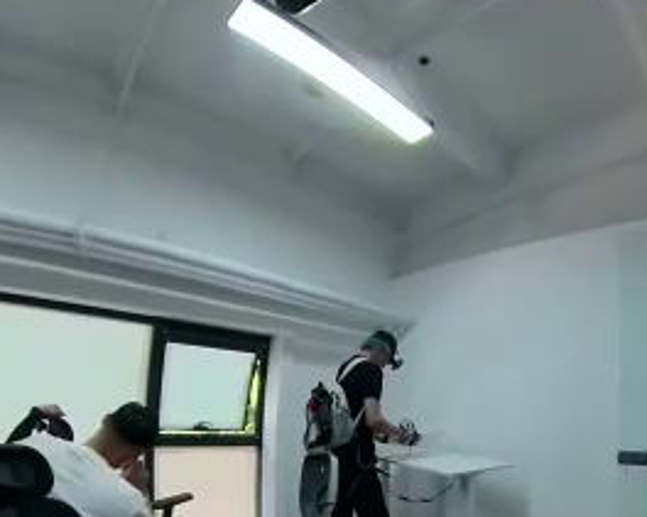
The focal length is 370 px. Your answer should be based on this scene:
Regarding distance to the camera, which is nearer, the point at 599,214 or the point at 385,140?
the point at 599,214

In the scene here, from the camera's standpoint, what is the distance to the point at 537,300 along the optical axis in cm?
213.0

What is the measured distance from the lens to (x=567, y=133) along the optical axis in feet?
8.01

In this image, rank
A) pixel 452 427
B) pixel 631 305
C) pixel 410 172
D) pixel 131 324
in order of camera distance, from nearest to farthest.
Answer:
1. pixel 631 305
2. pixel 452 427
3. pixel 131 324
4. pixel 410 172

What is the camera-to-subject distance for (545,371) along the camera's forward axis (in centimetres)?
189.3

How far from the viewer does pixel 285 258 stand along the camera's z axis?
3021 millimetres

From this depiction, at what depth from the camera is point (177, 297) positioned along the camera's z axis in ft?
8.69

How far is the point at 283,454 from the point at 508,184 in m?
2.72

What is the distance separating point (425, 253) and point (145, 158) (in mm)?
2201

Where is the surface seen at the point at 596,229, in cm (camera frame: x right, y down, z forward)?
(162.9, -30.0, 197.1)

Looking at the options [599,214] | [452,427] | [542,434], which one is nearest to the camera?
[542,434]

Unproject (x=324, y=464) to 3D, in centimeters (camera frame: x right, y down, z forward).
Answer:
(-5.1, 111.1, 189.6)

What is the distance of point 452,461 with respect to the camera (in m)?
1.81

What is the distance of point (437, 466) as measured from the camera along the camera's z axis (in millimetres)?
1691

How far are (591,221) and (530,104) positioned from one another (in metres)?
0.92

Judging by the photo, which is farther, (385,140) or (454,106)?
(385,140)

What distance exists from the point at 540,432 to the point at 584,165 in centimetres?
185.4

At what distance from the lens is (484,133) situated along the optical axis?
260.9 centimetres

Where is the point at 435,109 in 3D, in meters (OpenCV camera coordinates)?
(0.637, -0.968, 2.370)

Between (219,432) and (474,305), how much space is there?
7.240 ft

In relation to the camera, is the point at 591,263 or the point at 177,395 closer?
the point at 591,263

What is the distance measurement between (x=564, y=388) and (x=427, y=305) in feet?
4.55

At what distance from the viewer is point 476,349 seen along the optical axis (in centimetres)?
239.7
